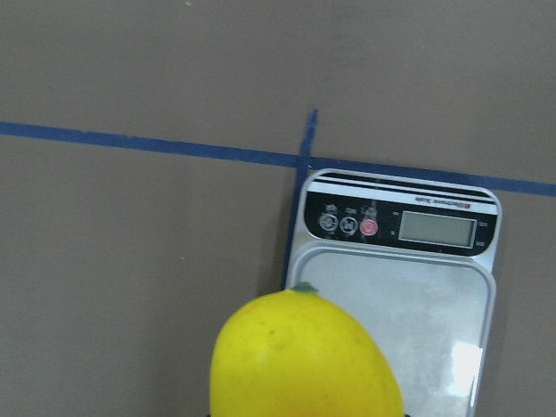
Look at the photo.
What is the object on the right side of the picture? It is a small electronic scale.
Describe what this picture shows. A rounded yellow object with a bit of green on it is in front of a silver electronic scale, on a grey-brown surface marked with blue lines.
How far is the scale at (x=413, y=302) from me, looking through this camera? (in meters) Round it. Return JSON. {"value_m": 0.29}
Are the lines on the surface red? No, the lines on the surface are blue.
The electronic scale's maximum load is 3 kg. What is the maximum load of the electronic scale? The electronic scale's maximum load is 3 kg.
